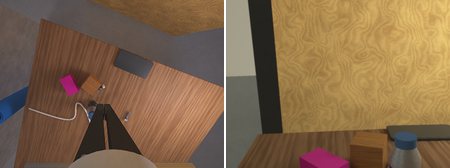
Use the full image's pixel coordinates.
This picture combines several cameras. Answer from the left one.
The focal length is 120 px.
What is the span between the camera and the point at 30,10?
0.98 meters

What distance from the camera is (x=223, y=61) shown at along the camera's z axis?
4.545 feet

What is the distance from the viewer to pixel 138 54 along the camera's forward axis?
4.041ft

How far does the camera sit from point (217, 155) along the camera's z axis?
1.78m

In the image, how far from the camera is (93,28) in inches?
43.41

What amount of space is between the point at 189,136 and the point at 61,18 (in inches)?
50.25

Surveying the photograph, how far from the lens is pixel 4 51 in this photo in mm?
616

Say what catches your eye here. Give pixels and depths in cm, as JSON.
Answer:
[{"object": "bolt", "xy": [126, 116], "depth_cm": 55.0}, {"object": "bottle", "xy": [91, 108], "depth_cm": 44.1}, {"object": "block", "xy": [91, 84], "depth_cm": 43.9}, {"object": "phone", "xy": [133, 63], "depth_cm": 49.1}]

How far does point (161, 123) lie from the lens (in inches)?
23.60

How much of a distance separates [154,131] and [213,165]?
6.469 feet

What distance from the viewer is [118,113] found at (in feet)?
1.81

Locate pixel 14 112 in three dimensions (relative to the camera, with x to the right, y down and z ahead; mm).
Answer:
(-485, 142, 534)

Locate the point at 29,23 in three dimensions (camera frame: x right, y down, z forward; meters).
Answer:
(-0.573, -0.417, 0.773)

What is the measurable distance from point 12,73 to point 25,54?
173 mm
